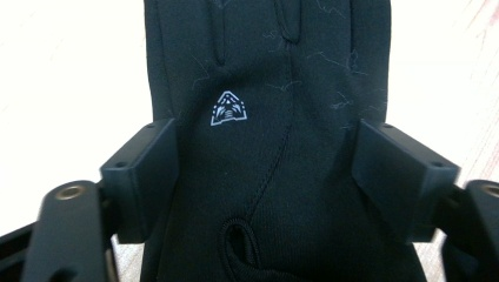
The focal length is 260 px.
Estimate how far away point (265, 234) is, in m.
0.09
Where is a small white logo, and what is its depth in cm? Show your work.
Position in the image: (230, 109)
Opposite edges: (214, 109), (242, 103)
Size in pixels = sqrt((242 - 214)^2 + (109 - 103)^2) = 29 px
True size ≈ 1.2 cm
Depth = focal length * true size / size in pixels = 260 * 1.2 / 29 = 10.8 cm
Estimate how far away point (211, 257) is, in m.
0.09
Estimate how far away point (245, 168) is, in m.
0.10
